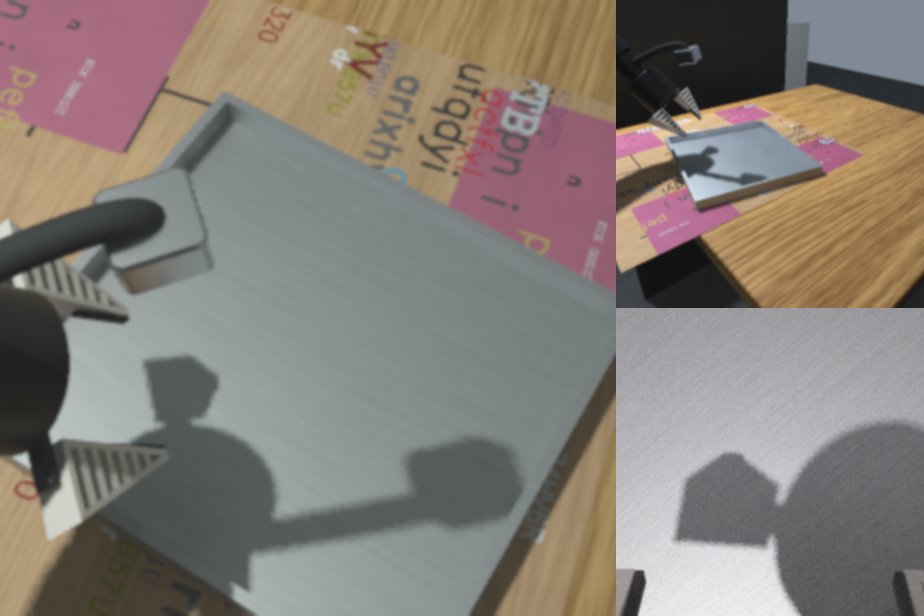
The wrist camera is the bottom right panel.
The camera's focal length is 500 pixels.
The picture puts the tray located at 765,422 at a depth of 20.0 cm.
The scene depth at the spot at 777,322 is 20.4 cm.
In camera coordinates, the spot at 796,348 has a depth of 20.2 cm.
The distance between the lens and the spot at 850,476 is 19.4 cm.
